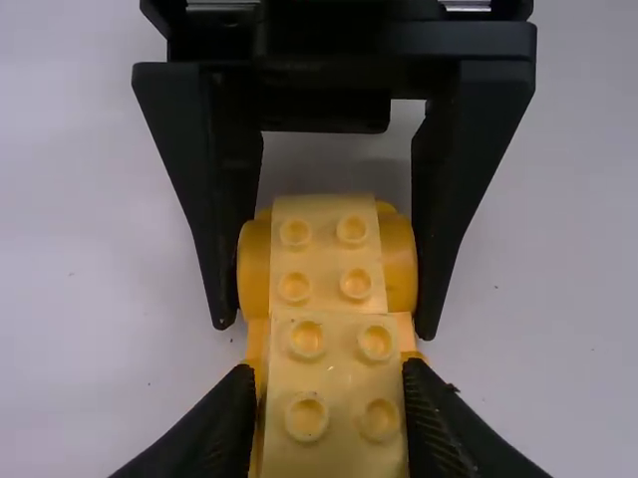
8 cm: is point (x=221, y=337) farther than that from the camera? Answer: Yes.
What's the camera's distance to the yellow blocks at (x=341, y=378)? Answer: Roughly 9.3 cm.
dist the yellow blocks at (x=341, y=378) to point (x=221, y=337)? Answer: Roughly 6.2 cm.
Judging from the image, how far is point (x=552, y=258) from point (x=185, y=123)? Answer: Roughly 14.0 cm.
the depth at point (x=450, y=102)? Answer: Roughly 9.7 cm.
